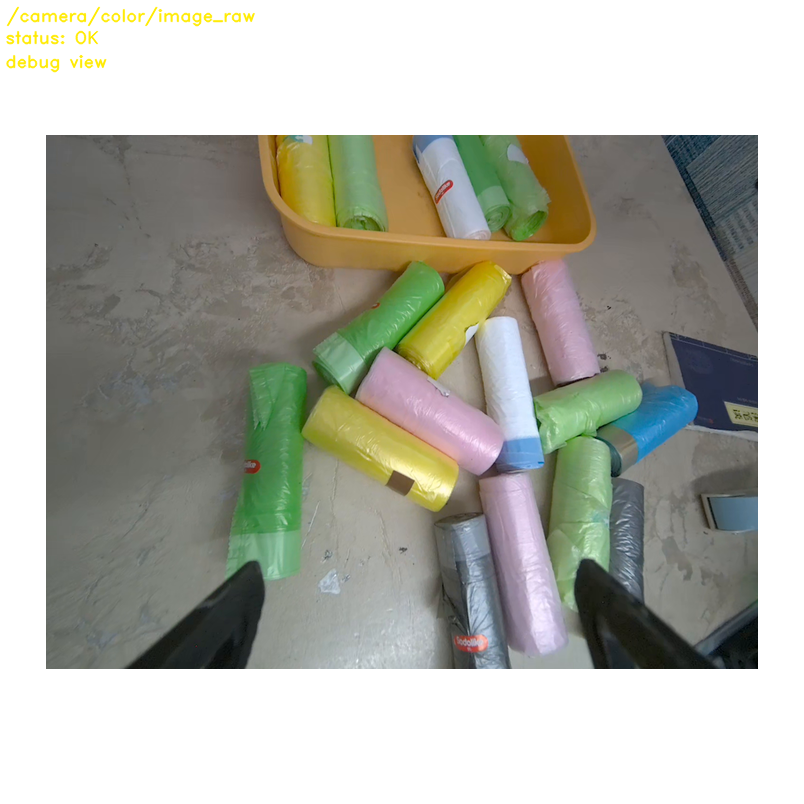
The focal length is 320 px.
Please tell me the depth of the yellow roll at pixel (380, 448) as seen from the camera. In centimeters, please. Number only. 24.9
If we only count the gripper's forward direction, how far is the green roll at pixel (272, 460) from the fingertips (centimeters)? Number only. 11.9
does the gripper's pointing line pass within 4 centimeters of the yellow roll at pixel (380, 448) no
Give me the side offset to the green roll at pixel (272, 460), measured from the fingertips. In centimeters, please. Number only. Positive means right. -10.6
